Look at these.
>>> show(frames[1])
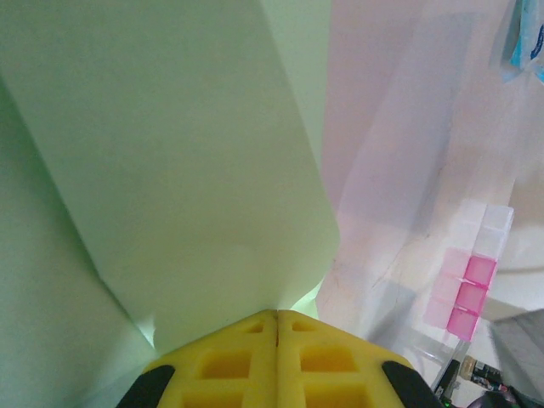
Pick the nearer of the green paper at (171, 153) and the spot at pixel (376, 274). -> green paper at (171, 153)
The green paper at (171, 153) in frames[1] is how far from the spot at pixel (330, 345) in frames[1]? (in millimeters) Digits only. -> 51
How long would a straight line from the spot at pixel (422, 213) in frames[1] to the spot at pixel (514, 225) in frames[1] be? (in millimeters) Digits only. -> 518
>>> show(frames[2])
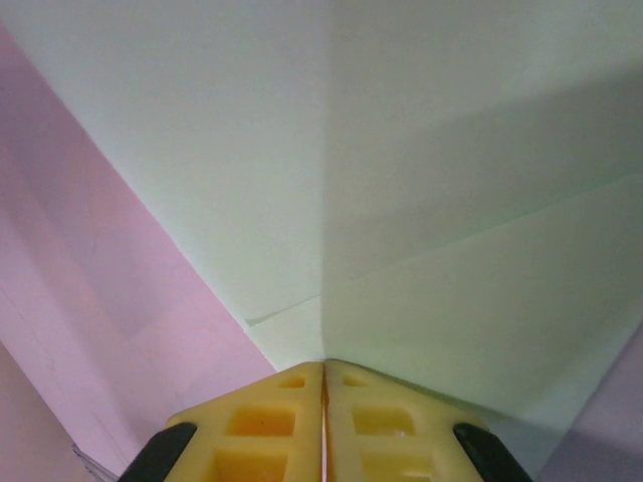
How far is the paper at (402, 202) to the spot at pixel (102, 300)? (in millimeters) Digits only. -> 159
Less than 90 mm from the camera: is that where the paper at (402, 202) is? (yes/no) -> Yes
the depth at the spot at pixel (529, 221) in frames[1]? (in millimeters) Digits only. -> 559
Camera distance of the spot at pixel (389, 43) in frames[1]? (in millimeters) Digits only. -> 109
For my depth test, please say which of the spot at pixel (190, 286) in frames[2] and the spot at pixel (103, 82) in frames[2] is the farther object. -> spot at pixel (190, 286) in frames[2]
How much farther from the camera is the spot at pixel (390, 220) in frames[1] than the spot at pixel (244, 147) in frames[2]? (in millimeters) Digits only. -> 70
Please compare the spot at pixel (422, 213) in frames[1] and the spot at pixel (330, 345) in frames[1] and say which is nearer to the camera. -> spot at pixel (330, 345) in frames[1]
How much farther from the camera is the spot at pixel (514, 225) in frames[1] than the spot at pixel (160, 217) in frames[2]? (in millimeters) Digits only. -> 463
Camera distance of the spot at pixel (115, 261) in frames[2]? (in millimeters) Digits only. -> 145
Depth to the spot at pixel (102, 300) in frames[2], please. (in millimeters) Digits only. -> 174
